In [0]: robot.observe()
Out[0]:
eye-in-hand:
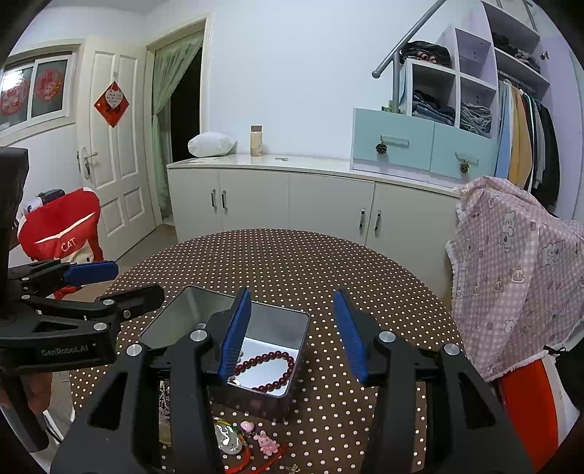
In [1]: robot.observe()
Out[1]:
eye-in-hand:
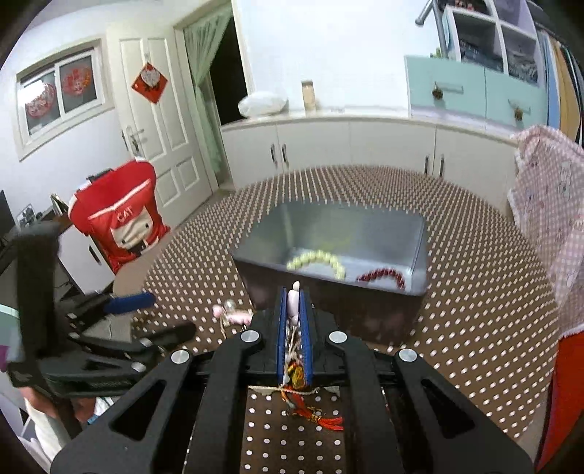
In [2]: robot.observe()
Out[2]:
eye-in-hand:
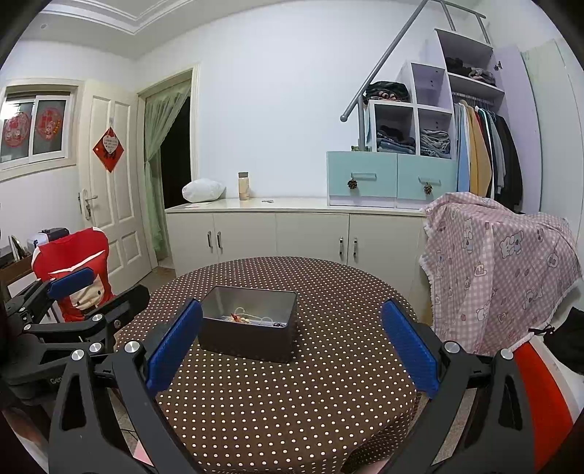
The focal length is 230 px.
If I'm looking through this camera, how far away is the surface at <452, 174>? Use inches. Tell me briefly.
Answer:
Close to 37.3 in.
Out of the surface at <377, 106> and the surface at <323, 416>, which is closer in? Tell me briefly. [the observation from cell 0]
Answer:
Closer: the surface at <323, 416>
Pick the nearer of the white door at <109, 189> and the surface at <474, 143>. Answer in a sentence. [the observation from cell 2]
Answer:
It looks like the surface at <474, 143> is nearer.
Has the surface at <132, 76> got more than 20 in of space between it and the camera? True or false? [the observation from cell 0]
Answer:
true
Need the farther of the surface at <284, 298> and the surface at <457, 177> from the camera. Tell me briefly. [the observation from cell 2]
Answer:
The surface at <457, 177>, I'd say.
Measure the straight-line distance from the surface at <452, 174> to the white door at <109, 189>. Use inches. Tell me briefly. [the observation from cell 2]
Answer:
Somewhere around 99.5 in.
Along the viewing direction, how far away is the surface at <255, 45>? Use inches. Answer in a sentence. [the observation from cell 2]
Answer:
It's roughly 50.9 in from the lens.
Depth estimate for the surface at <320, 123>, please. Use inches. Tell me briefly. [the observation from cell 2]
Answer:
54.7 in or so.
